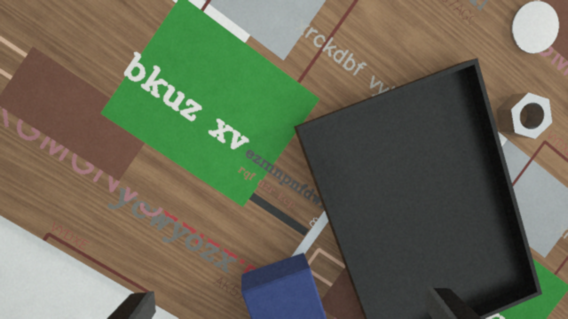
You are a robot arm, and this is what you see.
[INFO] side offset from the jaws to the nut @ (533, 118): Right: 120 millimeters
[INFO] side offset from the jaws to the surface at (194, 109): Left: 42 millimeters
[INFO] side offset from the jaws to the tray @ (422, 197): Right: 66 millimeters
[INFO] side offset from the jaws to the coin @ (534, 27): Right: 118 millimeters
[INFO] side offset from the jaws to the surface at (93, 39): Left: 83 millimeters
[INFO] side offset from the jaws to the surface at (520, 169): Right: 119 millimeters
